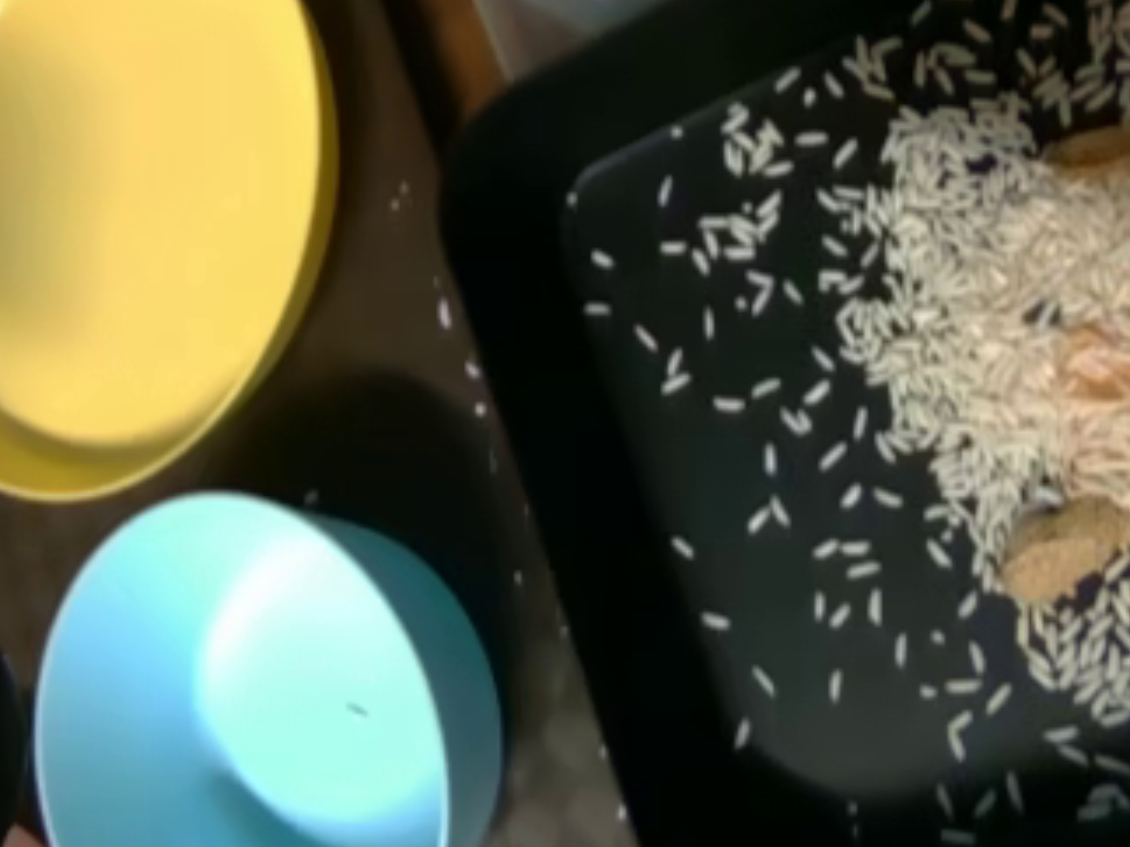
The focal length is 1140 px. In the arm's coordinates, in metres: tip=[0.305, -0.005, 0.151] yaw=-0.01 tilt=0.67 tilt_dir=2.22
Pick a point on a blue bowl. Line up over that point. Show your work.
Blue bowl: at (271, 701)
Where the gripper would land: (903, 556)
Gap right in the picture ≈ -0.162 m
Gap up in the picture ≈ -0.047 m
Picture right, in the arm's axes = (cos(yaw), sin(yaw)) = (cos(-0.01), sin(-0.01)) = (1.000, -0.010)
Picture up, in the arm's axes = (-sin(yaw), cos(yaw)) = (0.010, 1.000)
Move = gap right × picture right + gap up × picture up = -0.162 × (1.000, -0.010) + (-0.047) × (0.010, 1.000) = (-0.162, -0.045) m
Goal = tip + move = (0.305, -0.005) + (-0.162, -0.045) = (0.143, -0.050) m
Length of the move = √((-0.162)² + (-0.045)²) = 0.168 m
Lined up before moving (within 0.02 m)? 0.168 ≥ 0.02, so no
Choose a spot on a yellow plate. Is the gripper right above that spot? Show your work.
Yellow plate: at (99, 162)
Where the gripper would land: (903, 556)
Gap right in the picture ≈ -0.230 m
Gap up in the picture ≈ 0.104 m
Picture right, in the arm's axes = (cos(yaw), sin(yaw)) = (cos(-0.01), sin(-0.01)) = (1.000, -0.010)
Picture up, in the arm's axes = (-sin(yaw), cos(yaw)) = (0.010, 1.000)
Move = gap right × picture right + gap up × picture up = -0.230 × (1.000, -0.010) + 0.104 × (0.010, 1.000) = (-0.229, 0.106) m
Goal = tip + move = (0.305, -0.005) + (-0.229, 0.106) = (0.076, 0.101) m
Length of the move = √((-0.229)² + 0.106²) = 0.252 m
Lined up (within 0.02 m)? 0.252 ≥ 0.02, so no
